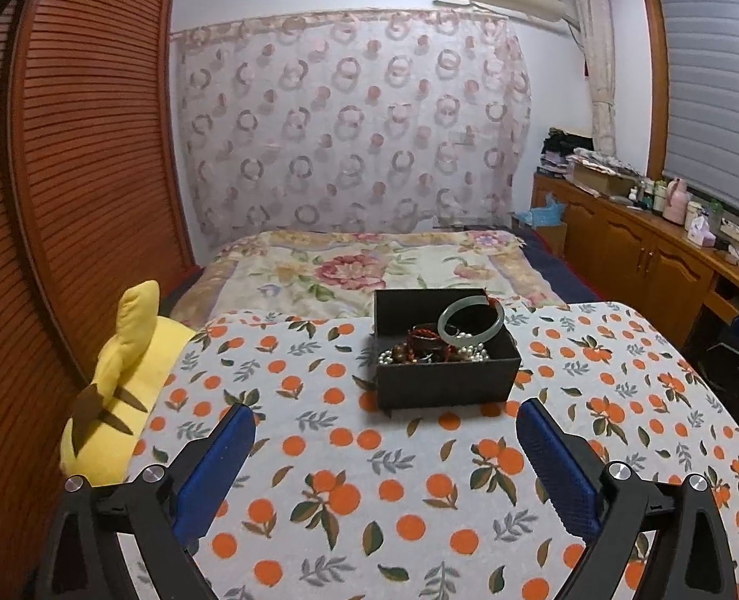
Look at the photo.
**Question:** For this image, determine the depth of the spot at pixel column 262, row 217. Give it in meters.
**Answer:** 2.07

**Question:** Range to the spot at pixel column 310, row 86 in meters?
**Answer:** 1.69

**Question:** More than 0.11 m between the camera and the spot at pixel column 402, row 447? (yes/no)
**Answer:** Yes

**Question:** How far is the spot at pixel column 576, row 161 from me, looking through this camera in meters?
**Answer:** 1.55

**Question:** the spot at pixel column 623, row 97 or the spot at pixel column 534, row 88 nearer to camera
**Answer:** spot at pixel column 623, row 97

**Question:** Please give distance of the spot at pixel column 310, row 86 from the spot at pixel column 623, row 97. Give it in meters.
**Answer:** 2.04

